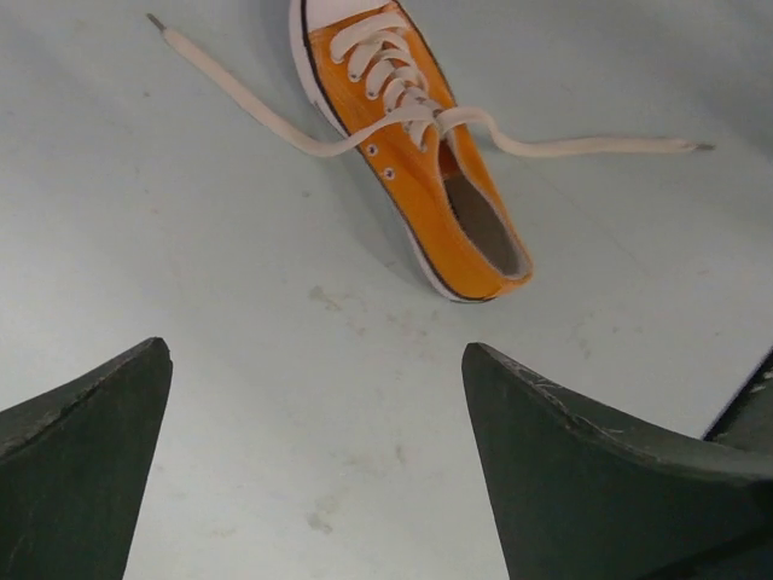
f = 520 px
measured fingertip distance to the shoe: 23.1 centimeters
